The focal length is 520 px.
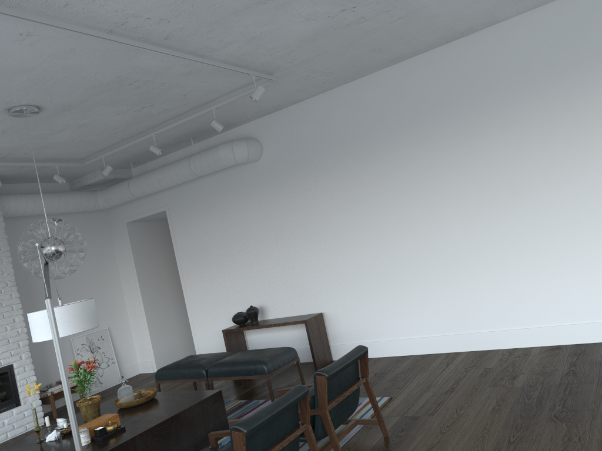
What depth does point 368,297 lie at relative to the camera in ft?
20.3

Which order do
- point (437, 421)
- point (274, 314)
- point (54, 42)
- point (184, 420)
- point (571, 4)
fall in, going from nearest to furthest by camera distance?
point (54, 42)
point (437, 421)
point (184, 420)
point (571, 4)
point (274, 314)

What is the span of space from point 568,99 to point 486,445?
3286 mm

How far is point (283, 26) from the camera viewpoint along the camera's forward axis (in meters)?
4.11

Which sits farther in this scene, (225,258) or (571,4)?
(225,258)

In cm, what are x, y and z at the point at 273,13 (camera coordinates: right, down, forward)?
(-21, -156, 384)

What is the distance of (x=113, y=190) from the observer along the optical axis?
25.6ft

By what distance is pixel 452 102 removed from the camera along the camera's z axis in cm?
545

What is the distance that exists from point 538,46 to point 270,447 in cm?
435

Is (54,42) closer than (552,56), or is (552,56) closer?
(54,42)

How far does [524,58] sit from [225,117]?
3387mm

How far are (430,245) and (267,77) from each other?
2.49 meters

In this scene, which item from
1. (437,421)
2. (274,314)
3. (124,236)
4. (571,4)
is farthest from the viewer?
(124,236)

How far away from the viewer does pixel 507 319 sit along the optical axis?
5.36 m

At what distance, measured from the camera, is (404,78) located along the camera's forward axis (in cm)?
570

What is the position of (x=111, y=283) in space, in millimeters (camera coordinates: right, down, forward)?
(-3051, 935, 8415)

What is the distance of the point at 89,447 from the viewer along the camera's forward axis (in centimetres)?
380

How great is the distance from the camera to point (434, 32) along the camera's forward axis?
499 cm

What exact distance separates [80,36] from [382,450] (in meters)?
3.52

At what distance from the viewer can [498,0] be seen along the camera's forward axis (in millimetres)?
4547

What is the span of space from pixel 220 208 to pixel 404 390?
12.1ft

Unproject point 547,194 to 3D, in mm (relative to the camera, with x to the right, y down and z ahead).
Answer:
(2390, -305, 5053)

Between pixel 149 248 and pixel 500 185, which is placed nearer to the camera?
pixel 500 185
